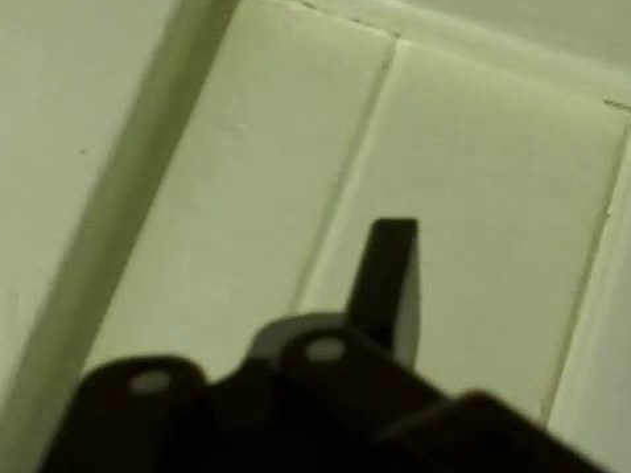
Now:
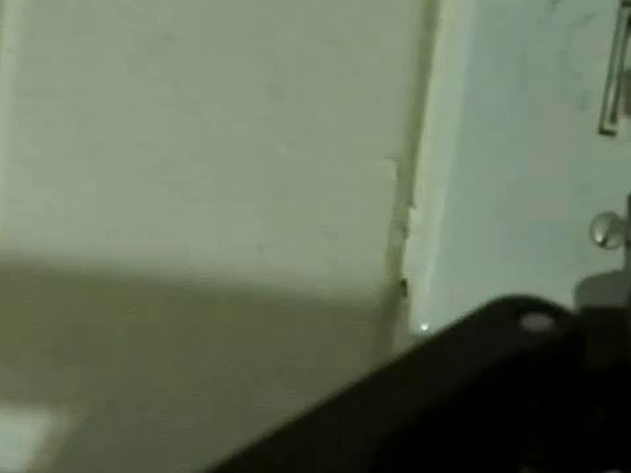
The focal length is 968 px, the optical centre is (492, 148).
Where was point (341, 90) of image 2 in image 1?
[514, 351]
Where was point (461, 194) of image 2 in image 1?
[583, 430]
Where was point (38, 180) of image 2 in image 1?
hidden
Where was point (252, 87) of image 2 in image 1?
[460, 341]
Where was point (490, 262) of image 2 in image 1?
out of view
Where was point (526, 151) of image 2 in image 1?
[627, 407]
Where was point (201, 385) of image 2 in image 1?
out of view
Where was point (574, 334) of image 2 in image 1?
on the gripper
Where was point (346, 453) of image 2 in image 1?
on the gripper
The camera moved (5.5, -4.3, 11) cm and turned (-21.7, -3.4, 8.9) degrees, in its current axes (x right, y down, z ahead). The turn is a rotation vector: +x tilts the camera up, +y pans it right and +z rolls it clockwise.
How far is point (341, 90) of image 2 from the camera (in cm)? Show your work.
Match in image 1: (514, 351)
Lens distortion: small
With the camera's turn undone = (514, 351) rotated by (21.7, 3.4, -8.9) degrees = (574, -29)
Parallax in x = 574 - 341 = 233 px
Pixels from centre = 574 - 492 = 82 px
Depth = (focal length * move right - pixels from centre * move ahead) / parallax = (968 * 5.5 - 82 * 11) / 233 = (5324 - 902) / 233 = 4422 / 233 = 19.0 cm
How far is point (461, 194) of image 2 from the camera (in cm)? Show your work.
Match in image 1: (583, 430)
Lens distortion: small
With the camera's turn undone = (583, 430) rotated by (21.7, 3.4, -8.9) degrees = (651, 36)
Parallax in x = 651 - 461 = 190 px
Pixels from centre = 651 - 492 = 159 px
Depth = (focal length * move right - pixels from centre * move ahead) / parallax = (968 * 5.5 - 159 * 11) / 190 = (5324 - 1749) / 190 = 3575 / 190 = 18.8 cm
